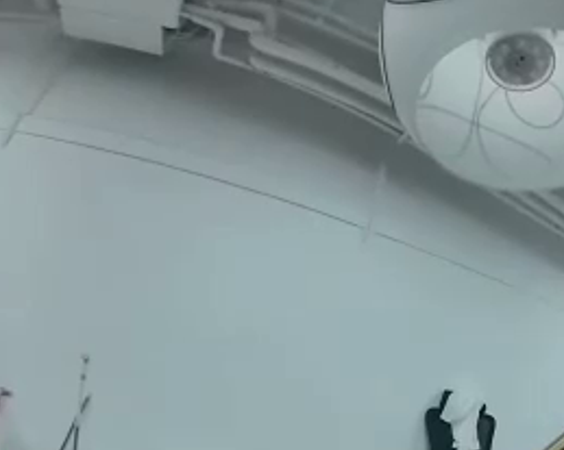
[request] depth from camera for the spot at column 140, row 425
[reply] Its depth is about 1.69 meters.
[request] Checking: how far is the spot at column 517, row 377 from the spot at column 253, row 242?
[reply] That's roughly 2.22 meters.
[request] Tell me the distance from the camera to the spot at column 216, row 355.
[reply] I'd estimate 1.87 meters.
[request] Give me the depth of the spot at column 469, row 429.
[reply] About 1.56 meters.
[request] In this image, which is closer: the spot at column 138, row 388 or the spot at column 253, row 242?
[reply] The spot at column 138, row 388, I think.
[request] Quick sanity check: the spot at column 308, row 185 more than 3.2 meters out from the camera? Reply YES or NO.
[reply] NO
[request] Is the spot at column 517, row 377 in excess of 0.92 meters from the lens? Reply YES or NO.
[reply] YES
